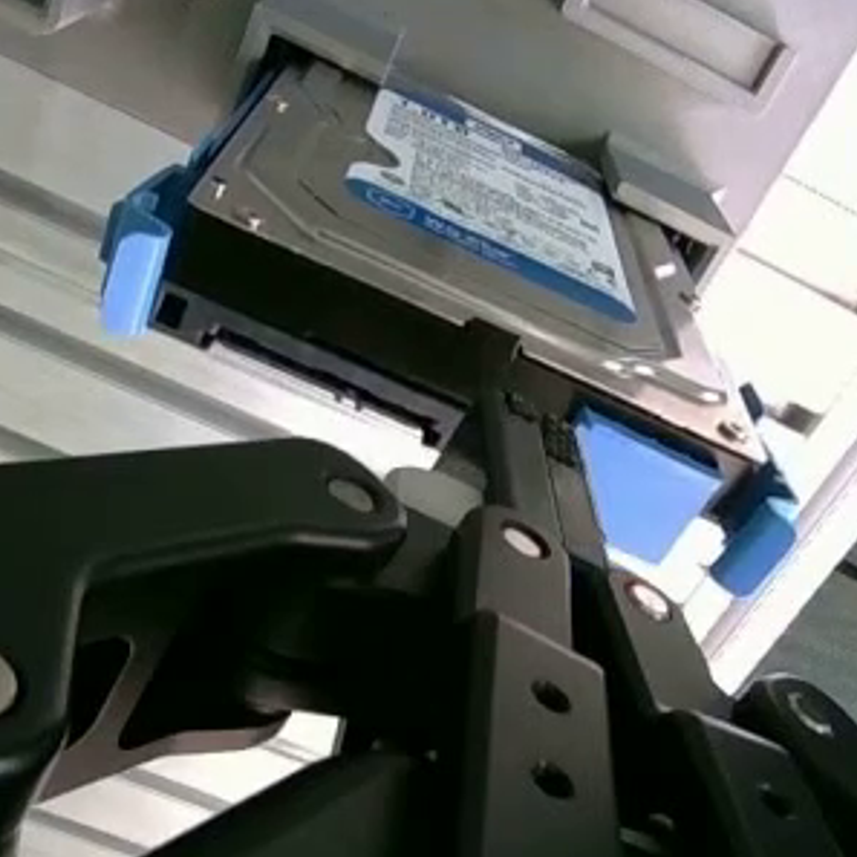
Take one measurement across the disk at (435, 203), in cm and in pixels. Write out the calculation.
Real size: about 9.4 cm
Endpoints: (247, 119), (690, 317)
Size in the image = sqrt((690 - 247)^2 + (317 - 119)^2) = 485 px
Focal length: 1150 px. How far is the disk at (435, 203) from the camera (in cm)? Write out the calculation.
Depth = focal length * real size / size in the image = 1150 * 9.4 / 485 = 22.3 cm
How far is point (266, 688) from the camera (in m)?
0.112
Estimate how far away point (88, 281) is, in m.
0.338
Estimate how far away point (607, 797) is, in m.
0.085
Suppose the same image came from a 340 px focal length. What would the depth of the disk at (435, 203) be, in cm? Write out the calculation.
Depth = focal length * real size / size in the image = 340 * 9.4 / 485 = 6.6 cm
